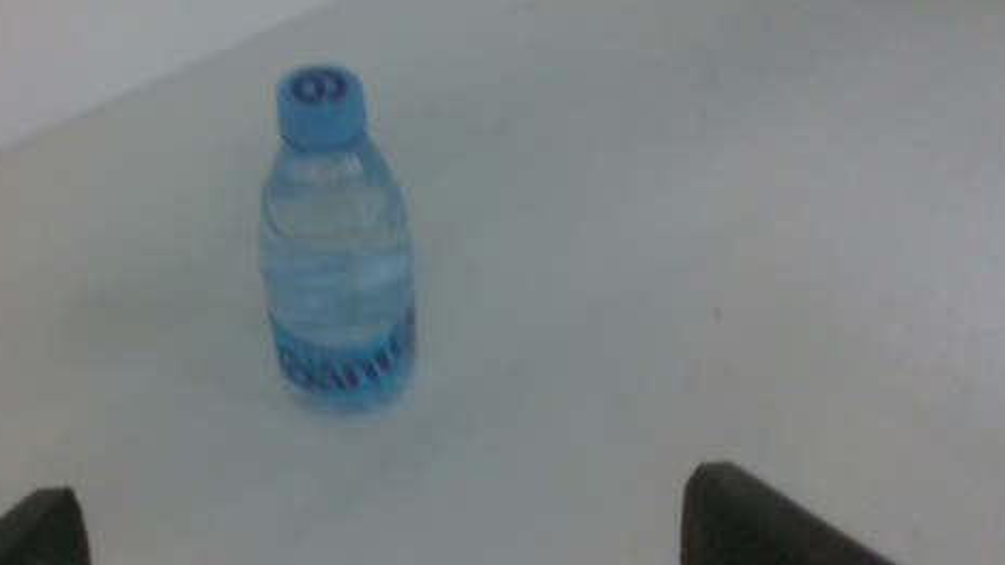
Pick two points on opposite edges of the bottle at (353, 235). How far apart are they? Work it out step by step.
Physical size ≈ 5.7 cm
Endpoints: (261, 242), (411, 232)
Size in pixels = sqrt((411 - 261)^2 + (242 - 232)^2) = 150 px
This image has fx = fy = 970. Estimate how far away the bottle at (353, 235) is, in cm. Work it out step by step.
Distance from the camera = focal length * physical size / size in pixels = 970 * 5.7 / 150 = 36.9 cm
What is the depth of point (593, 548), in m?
0.388
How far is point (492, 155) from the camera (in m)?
0.560
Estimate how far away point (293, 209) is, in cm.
33.8
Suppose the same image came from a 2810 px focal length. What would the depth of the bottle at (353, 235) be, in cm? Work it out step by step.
Distance from the camera = focal length * physical size / size in pixels = 2810 * 5.7 / 150 = 106.8 cm
